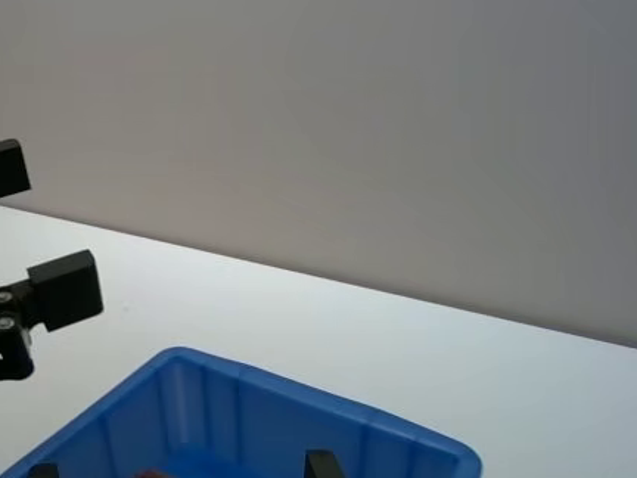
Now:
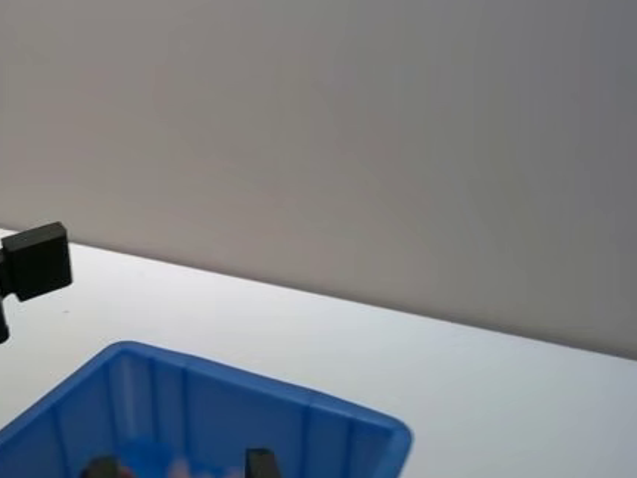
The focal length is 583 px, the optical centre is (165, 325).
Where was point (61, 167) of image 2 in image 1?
[124, 161]
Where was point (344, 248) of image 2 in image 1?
[418, 245]
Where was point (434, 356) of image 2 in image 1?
[515, 365]
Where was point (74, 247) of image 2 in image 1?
[137, 241]
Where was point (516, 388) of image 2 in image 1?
[611, 405]
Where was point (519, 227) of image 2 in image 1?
[622, 225]
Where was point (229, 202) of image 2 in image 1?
[294, 197]
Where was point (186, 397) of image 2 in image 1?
[239, 408]
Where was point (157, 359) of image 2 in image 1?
[209, 367]
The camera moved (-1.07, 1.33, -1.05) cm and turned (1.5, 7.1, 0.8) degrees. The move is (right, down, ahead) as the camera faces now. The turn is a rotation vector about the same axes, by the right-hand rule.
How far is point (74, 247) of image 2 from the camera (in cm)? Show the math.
In image 1: (137, 241)
Lens distortion: small
With the camera's turn undone = (137, 241) rotated by (-1.5, -7.1, -0.8) degrees = (63, 256)
Disparity in x = 63 - 74 = -11 px
Pixels from centre = 63 - 165 = -102 px
Depth = (focal length · move right - pixels from centre · move ahead) / disparity = (583 · (-1.07) - (-102) · (-1.05)) / (-11) = (-623.81 - 107.1) / (-11) = -730.91 / (-11) = 66.4 cm
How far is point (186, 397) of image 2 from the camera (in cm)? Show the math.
In image 1: (239, 408)
Lens distortion: small
With the camera's turn undone = (239, 408) rotated by (-1.5, -7.1, -0.8) degrees = (168, 422)
Disparity in y = 422 - 397 = 25 px
Pixels from centre = 422 - 325 = 97 px
Depth = (focal length · move down - pixels from centre · move ahead) / disparity = (583 · 1.33 - 97 · (-1.05)) / 25 = (775.39 - (-101.85)) / 25 = 877.24 / 25 = 35.1 cm
